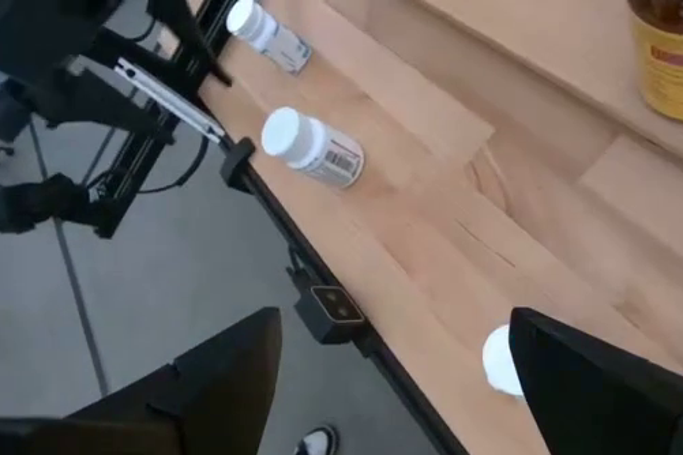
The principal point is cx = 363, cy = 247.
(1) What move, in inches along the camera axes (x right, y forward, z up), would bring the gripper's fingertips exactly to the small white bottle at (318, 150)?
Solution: -1.8, 10.7, 4.1
